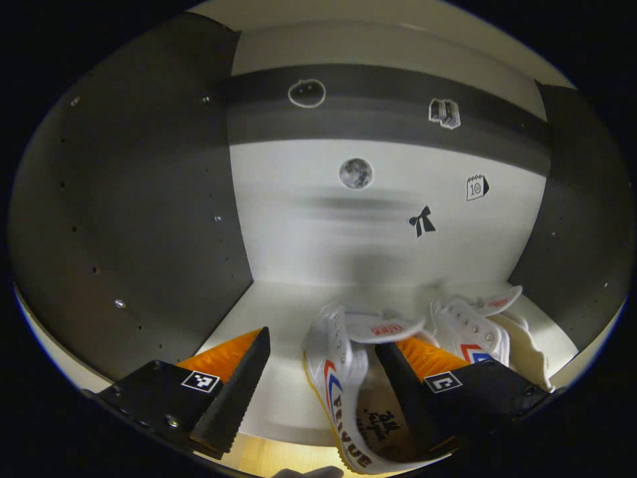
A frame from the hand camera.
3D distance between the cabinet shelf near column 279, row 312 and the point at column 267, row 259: 0.09m
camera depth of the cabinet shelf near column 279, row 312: 0.25m
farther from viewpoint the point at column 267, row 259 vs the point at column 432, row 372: the point at column 267, row 259
